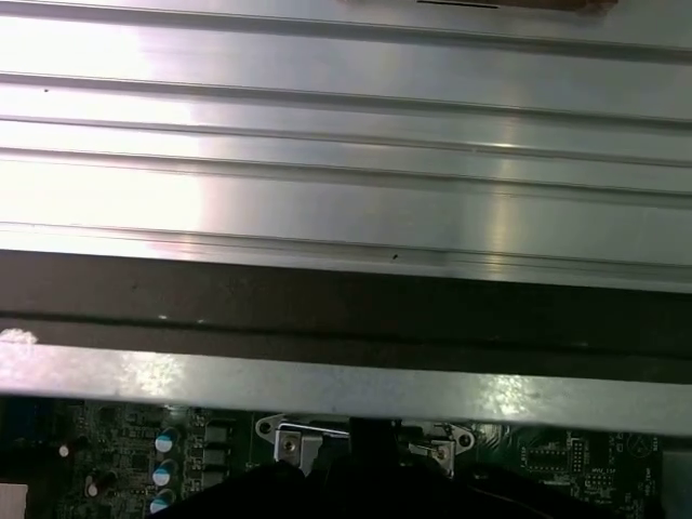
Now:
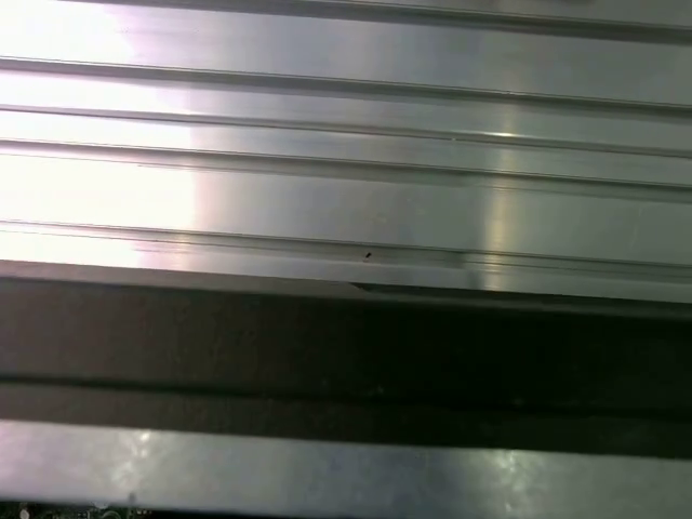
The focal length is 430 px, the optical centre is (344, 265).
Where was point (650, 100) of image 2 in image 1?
[652, 115]
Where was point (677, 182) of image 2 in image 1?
[677, 189]
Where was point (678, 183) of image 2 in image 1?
[678, 190]
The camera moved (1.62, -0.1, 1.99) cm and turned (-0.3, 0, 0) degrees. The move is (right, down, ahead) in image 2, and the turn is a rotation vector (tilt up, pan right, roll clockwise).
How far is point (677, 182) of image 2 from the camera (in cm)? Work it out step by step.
Match in image 1: (677, 189)
Lens distortion: small
With the camera's turn undone = (677, 189) rotated by (0.3, 0, 0) degrees = (677, 187)
Disparity in y = 187 − 182 = 5 px, too small to triangulate
Depth by eye ≈ 21.2 cm
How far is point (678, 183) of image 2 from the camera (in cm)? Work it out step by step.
Match in image 1: (678, 190)
Lens distortion: small
With the camera's turn undone = (678, 190) rotated by (0.3, 0, 0) degrees = (678, 188)
Disparity in y = 188 − 183 = 5 px, too small to triangulate
Depth by eye ≈ 21.2 cm
